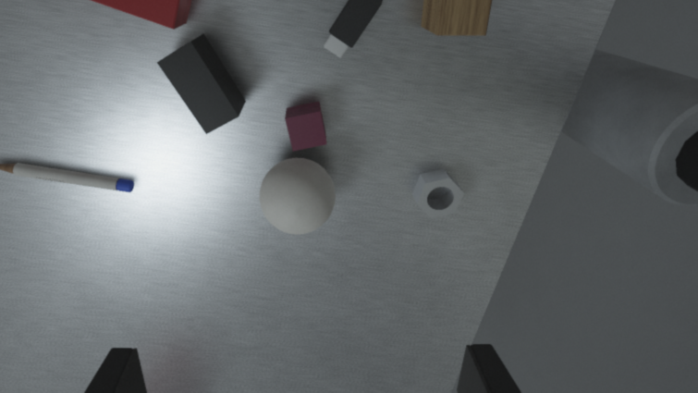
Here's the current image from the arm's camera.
Tool tip moves 0.5 metres along its heading. Still short of the plug afterwards?
No

sideways and vertical correction to aim the gripper at the plug?
Right: 0.036 metres, then up: 0.061 metres

How much approach distance remains between the fingertips and the ball?
Approximately 0.182 metres

How far is the ball displaced sideways from the gripper fingers?
Left: 0.003 metres

How much should the claw move across and up or down to aim at the block located at (203, 83)?
Left: 0.063 metres, then up: 0.024 metres

